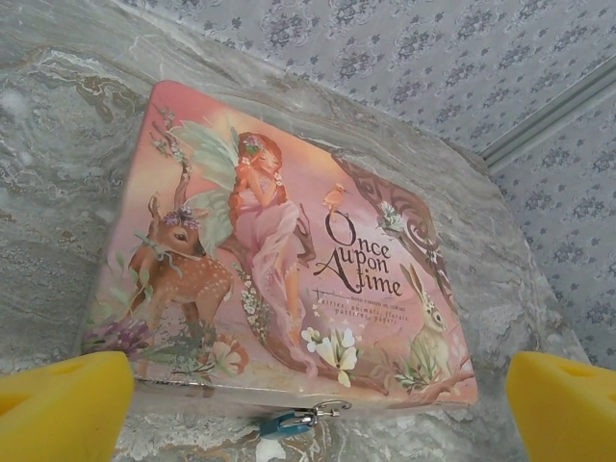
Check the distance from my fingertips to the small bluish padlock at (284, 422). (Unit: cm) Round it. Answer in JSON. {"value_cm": 14}
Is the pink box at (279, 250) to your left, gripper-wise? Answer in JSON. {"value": true}
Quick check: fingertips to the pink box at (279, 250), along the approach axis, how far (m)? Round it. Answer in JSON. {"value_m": 0.12}
